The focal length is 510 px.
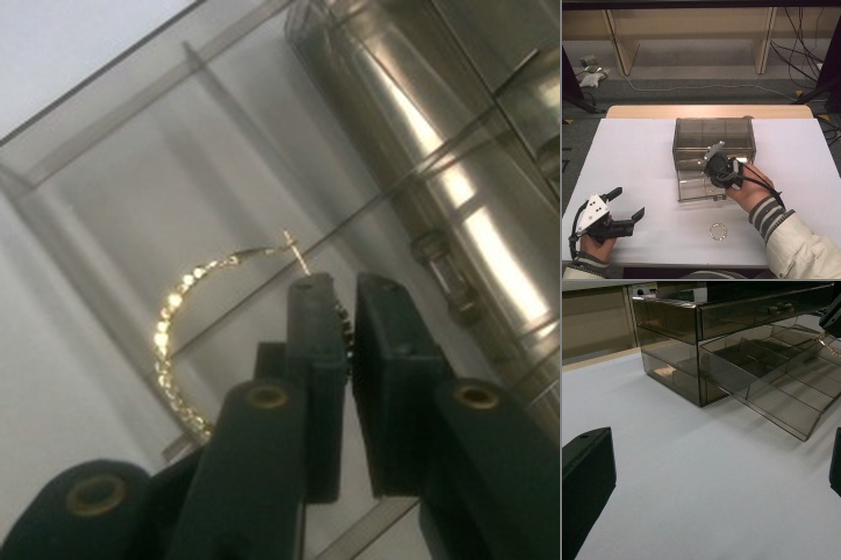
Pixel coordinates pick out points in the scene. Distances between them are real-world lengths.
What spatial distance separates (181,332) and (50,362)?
42mm

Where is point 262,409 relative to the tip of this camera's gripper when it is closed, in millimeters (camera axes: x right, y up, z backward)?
(-15, -10, 46)

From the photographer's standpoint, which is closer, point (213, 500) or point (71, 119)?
point (213, 500)

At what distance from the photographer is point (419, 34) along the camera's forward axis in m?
0.14

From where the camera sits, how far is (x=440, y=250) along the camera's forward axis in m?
0.18

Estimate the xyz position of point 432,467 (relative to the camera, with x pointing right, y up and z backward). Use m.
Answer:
(0.022, -0.027, -0.071)

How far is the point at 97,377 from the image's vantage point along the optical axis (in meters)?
0.17

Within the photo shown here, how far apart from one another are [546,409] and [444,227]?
7.3 centimetres

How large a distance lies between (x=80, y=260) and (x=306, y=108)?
4.10 inches

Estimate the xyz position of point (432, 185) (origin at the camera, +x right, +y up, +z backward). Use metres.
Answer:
(0.052, 0.032, -0.170)

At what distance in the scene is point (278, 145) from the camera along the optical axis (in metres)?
0.20

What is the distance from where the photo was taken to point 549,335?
156 millimetres

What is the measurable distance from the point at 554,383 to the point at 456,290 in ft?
0.15

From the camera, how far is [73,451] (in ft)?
0.53

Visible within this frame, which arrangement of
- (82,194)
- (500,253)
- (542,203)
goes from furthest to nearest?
(82,194) → (500,253) → (542,203)

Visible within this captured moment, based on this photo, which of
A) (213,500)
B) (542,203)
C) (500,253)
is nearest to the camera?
(213,500)

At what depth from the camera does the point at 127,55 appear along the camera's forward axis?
0.638 feet

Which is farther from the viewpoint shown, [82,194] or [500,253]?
[82,194]

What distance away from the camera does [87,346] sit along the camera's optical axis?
0.17 m

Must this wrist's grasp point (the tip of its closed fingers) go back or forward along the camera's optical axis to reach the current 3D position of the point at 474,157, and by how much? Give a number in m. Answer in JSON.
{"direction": "forward", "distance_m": 0.037}

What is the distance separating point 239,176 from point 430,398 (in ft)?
0.45

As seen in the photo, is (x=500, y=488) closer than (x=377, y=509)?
Yes

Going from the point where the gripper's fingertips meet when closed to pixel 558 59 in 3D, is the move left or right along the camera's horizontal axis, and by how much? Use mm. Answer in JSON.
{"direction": "right", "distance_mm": 51}

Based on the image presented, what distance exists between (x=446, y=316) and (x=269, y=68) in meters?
0.12

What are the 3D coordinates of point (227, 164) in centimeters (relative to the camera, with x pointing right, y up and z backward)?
(-1.9, 4.3, -19.2)

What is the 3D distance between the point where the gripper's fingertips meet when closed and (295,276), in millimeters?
76

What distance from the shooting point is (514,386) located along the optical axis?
18.4cm
